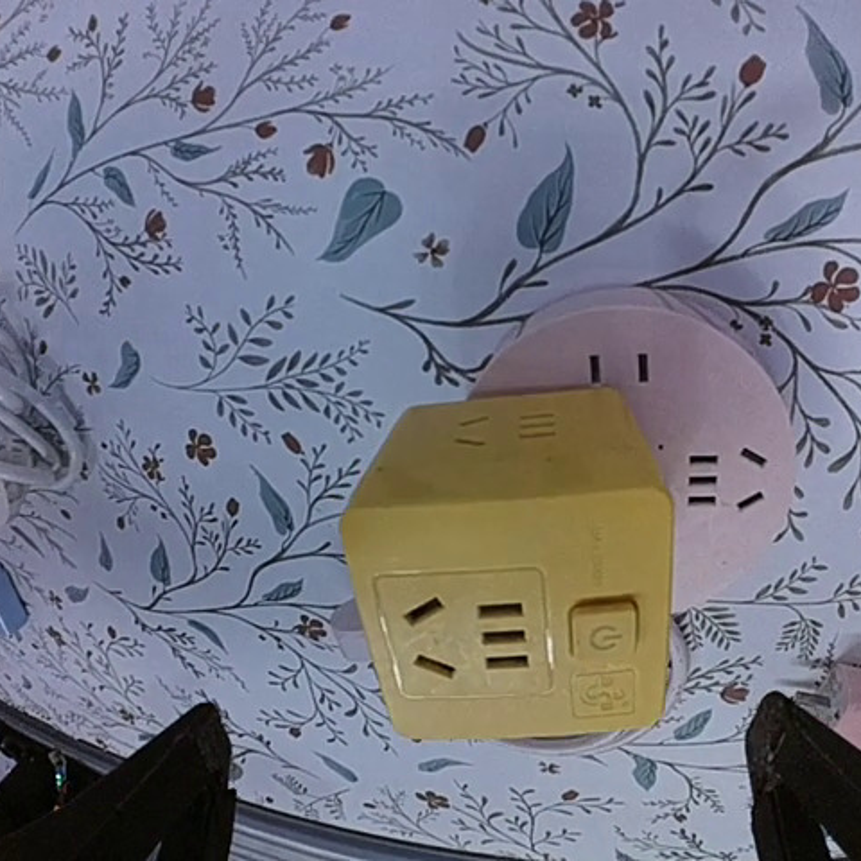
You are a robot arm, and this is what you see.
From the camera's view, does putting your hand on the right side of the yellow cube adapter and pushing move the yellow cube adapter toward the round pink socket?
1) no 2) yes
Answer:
1
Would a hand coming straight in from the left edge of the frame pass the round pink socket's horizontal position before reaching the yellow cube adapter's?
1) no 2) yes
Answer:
1
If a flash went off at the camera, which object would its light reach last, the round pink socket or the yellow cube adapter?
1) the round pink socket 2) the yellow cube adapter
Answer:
1
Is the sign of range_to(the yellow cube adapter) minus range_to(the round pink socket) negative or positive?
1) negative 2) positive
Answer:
1
